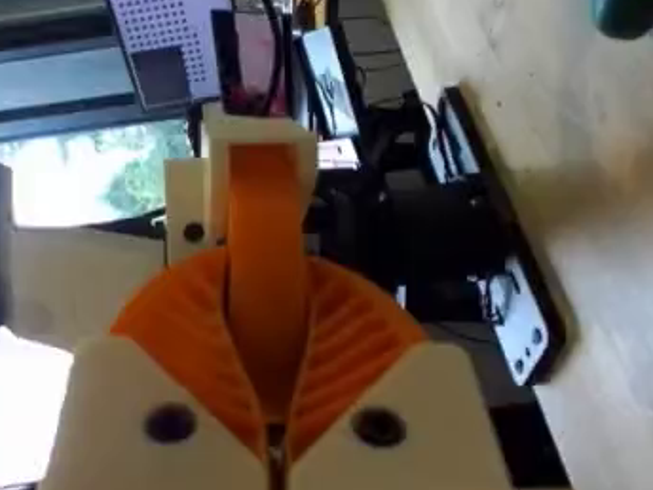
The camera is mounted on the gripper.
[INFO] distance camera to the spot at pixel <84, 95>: 15 feet
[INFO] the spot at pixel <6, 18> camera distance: 15 feet
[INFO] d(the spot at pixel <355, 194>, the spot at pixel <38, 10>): 16 feet
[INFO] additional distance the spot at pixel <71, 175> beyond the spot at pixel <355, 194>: 13 feet
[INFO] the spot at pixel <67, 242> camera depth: 1 foot
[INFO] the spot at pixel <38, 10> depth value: 15 feet
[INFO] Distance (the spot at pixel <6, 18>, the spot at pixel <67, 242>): 16 feet
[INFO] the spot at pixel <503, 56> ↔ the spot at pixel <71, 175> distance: 14 feet
